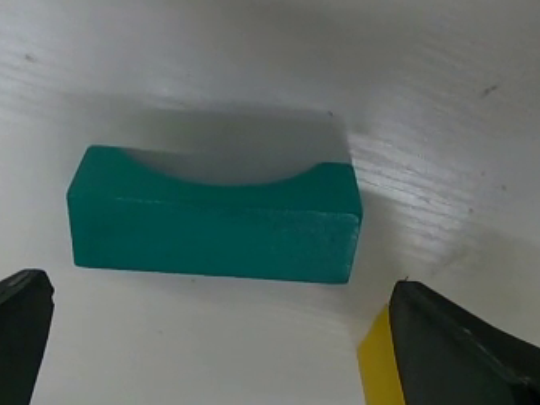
Measured in 3D, the distance from the spot at pixel (81, 206) to the spot at pixel (410, 397) is 9.1 cm.
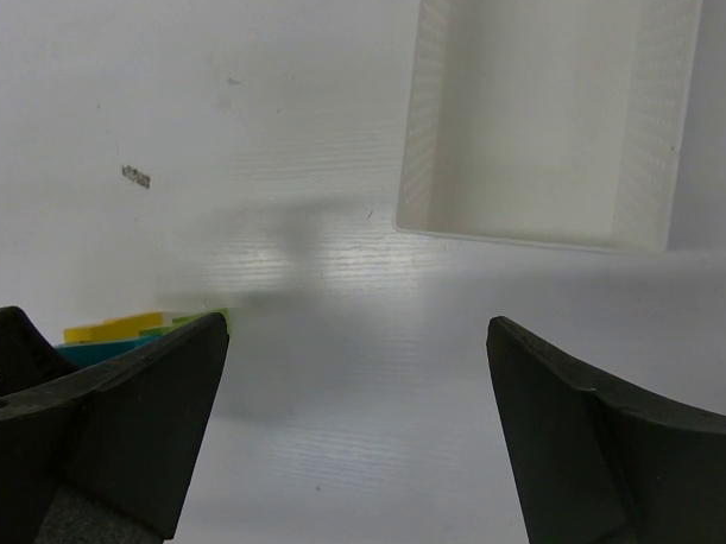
Measured in 3D, the distance from the spot at pixel (108, 96) to the spot at pixel (329, 153) is 20.8 cm.
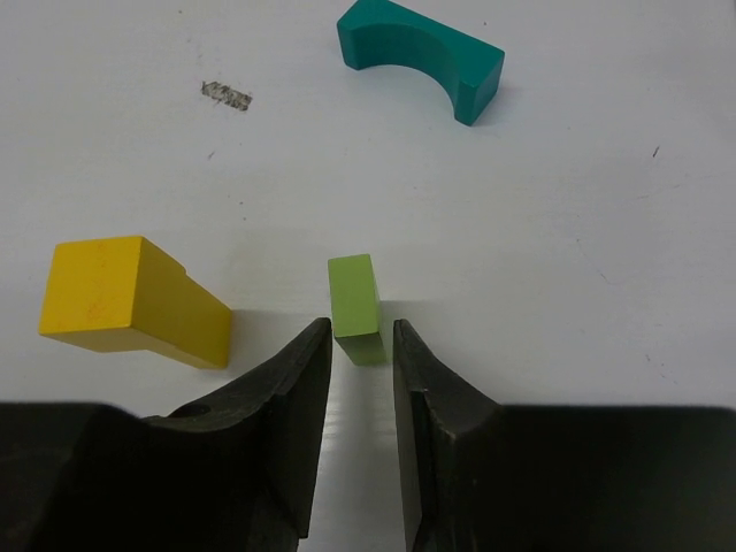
Measured in 3D, the distance from the spot at pixel (221, 98) to the spot at pixel (342, 372) is 15.3 cm.
